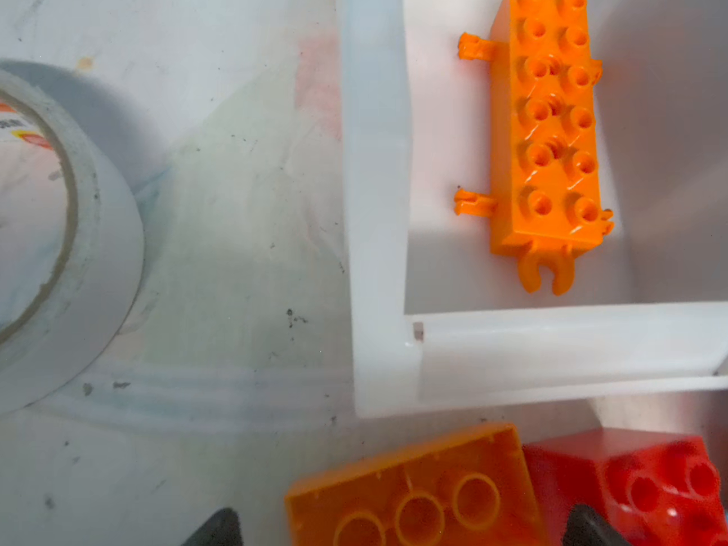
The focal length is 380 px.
Work out which of the point at 261,376 and the red brick at 646,497 is closer to the camera.
Answer: The red brick at 646,497.
Tell me the distance from the viewpoint to the point at 114,151.
Answer: About 5.5 in.
From the camera, how far is the upside-down orange brick at 417,520?
Answer: About 3.8 in.
Tell which is farther away: the point at 687,13 or the point at 1,24.
Answer: The point at 1,24.
